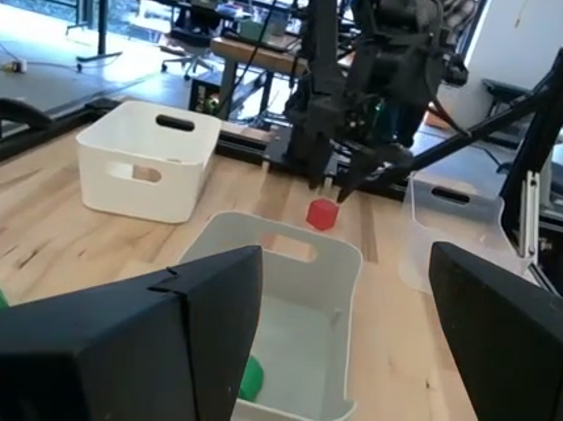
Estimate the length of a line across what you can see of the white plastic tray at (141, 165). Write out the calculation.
Physical size ≈ 13.6 cm
Edges: (78, 147), (206, 173)
Size in pixels = √((206 - 78)² + (173 - 147)²) = 131 px
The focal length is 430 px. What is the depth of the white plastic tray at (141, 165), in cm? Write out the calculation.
Depth = focal length × physical size / size in pixels = 430 × 13.6 / 131 = 44.6 cm
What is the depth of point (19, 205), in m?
0.462
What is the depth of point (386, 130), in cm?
52.4
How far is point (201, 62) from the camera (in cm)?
354.5
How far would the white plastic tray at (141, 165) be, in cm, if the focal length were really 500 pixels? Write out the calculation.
Depth = focal length × physical size / size in pixels = 500 × 13.6 / 131 = 51.9 cm
